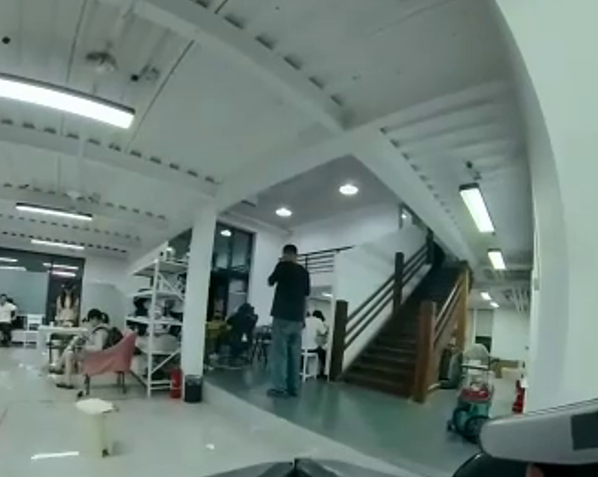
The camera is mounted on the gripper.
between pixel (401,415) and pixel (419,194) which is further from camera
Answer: Probably pixel (419,194).
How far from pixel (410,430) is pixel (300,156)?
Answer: Estimated: 2.67 meters.
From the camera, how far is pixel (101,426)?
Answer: Pixel (101,426) sits about 1.41 meters away.
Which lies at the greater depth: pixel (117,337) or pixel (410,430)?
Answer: Pixel (117,337), by depth.
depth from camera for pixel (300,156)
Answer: Its depth is about 2.65 meters.
